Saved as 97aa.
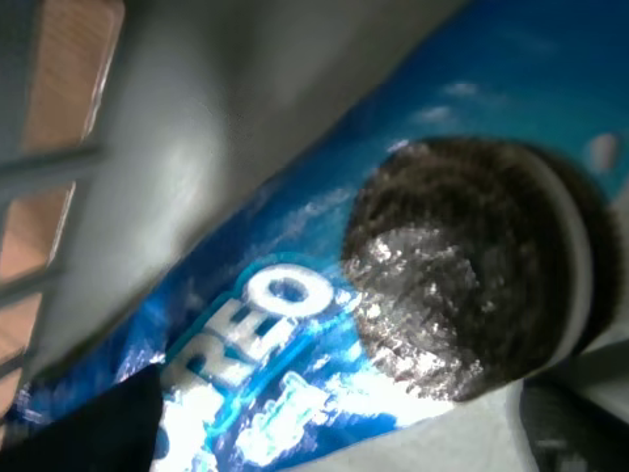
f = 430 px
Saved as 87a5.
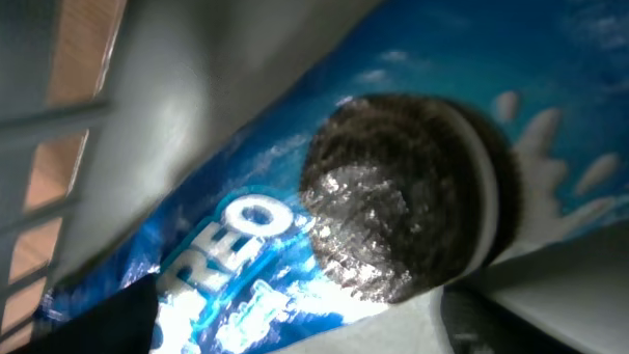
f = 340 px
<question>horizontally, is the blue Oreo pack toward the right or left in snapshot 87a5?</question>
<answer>Right.</answer>
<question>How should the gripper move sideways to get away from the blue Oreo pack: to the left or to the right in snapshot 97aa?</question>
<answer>Left.</answer>
